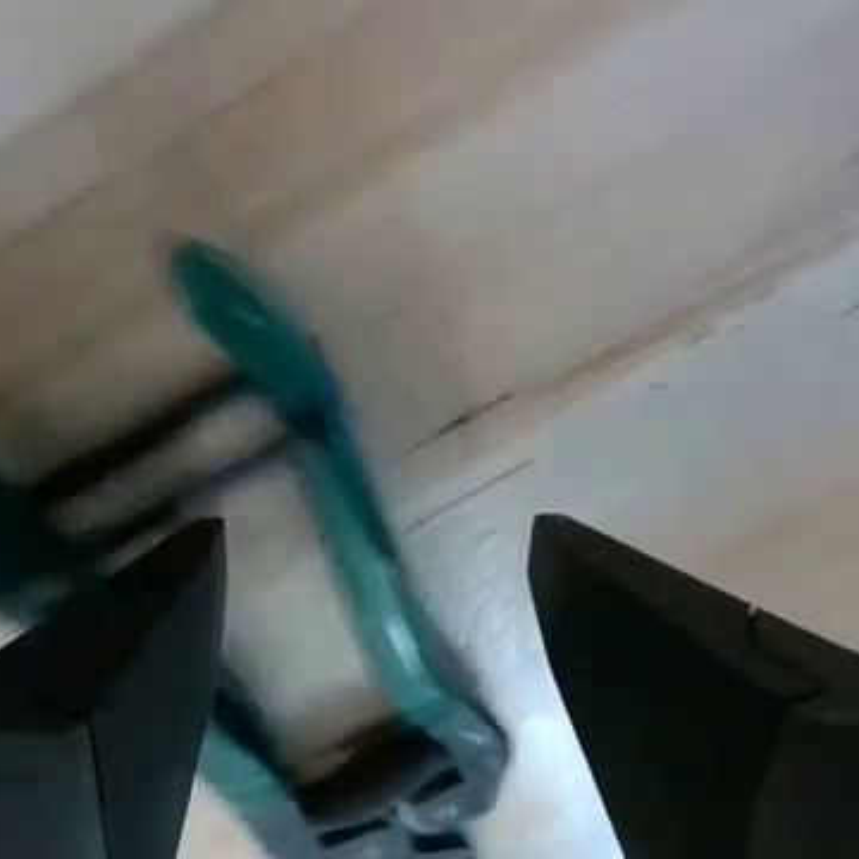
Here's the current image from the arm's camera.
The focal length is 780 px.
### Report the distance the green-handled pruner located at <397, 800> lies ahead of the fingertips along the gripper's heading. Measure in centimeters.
Still 1.0 centimeters.

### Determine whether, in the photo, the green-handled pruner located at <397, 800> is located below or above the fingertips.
In the photo, the green-handled pruner located at <397, 800> is below the fingertips.

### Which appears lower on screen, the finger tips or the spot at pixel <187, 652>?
The spot at pixel <187, 652> is lower in the photo.

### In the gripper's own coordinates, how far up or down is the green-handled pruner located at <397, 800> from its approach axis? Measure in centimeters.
Move the gripper 5.7 centimeters down.

